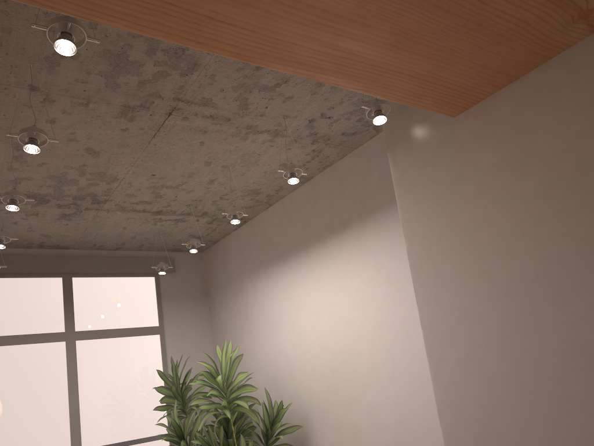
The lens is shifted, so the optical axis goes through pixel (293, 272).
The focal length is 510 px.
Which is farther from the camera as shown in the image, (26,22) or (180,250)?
(180,250)

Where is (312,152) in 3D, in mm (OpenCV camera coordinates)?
(157, -955, 4066)

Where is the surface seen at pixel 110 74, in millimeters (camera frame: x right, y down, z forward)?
(-980, -1062, 2747)

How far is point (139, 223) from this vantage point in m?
5.13

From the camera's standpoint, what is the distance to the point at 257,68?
9.44 ft

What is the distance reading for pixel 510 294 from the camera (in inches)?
88.1

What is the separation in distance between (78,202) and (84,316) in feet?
5.35

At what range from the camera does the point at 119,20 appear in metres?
1.53

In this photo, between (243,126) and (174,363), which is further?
(174,363)

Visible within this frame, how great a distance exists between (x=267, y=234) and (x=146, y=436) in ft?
8.47

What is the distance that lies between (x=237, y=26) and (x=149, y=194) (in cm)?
300

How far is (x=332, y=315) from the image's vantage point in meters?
4.38

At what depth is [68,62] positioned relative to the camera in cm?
260

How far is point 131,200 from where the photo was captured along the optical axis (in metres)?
4.51

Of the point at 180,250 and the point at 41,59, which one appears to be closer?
the point at 41,59

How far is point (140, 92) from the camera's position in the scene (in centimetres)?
294

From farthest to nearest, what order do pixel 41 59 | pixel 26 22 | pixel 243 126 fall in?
pixel 243 126 > pixel 41 59 > pixel 26 22

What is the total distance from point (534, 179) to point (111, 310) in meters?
4.75

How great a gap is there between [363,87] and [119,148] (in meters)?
2.09

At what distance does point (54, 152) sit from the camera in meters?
3.48

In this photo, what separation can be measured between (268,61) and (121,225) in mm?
3662

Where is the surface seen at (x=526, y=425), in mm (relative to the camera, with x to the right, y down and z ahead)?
(991, 651, 2177)

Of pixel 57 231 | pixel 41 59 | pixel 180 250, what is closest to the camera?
pixel 41 59
